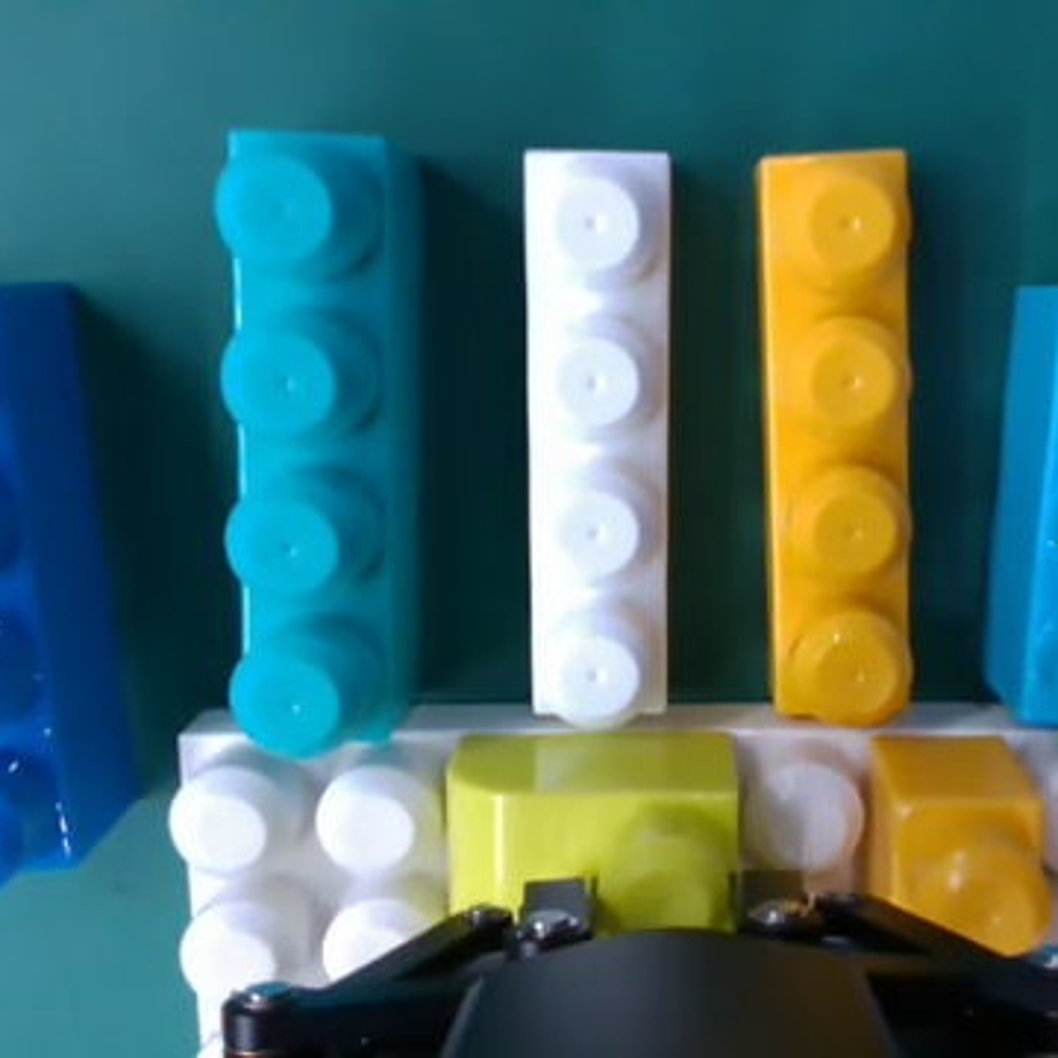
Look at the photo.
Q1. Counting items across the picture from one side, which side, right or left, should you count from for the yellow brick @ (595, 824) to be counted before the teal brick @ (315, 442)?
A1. right

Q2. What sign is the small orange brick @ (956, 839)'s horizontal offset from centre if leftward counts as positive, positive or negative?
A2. negative

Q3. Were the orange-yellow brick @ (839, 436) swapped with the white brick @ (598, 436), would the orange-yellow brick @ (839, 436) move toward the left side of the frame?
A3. yes

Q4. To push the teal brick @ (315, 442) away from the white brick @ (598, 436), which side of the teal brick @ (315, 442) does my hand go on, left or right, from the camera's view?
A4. right

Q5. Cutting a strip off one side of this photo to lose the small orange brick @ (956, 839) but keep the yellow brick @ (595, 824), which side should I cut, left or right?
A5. right

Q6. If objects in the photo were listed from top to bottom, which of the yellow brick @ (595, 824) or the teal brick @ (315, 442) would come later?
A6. the yellow brick

